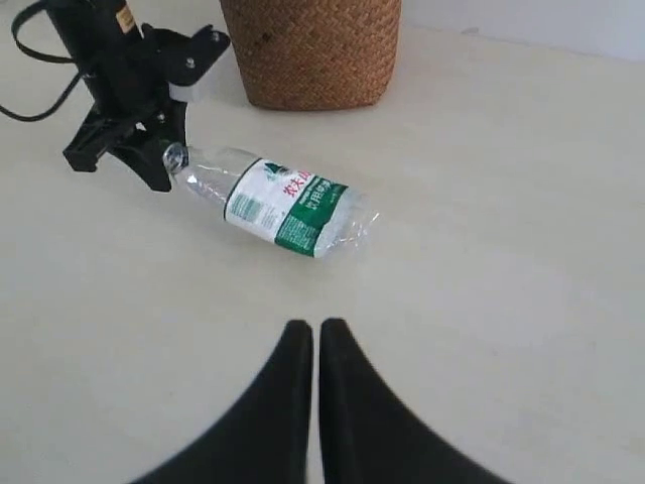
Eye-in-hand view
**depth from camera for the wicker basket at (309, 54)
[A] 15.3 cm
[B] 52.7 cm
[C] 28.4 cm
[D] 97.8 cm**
B

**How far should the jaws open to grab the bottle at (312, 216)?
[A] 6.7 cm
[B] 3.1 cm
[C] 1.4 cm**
A

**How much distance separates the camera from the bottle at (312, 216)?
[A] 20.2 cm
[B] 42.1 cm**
B

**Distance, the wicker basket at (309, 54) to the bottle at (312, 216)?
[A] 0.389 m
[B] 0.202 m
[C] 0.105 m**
B

